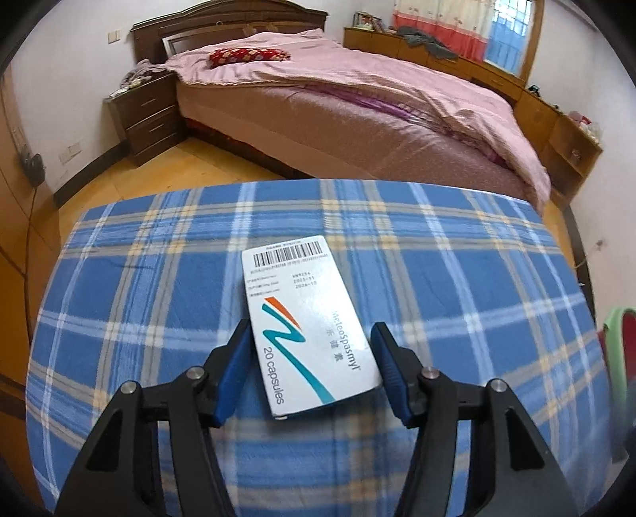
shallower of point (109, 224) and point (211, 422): Point (211, 422).
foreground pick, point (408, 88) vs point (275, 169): Point (408, 88).
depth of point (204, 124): 112.5 centimeters.
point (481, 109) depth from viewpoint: 52.1 centimeters.
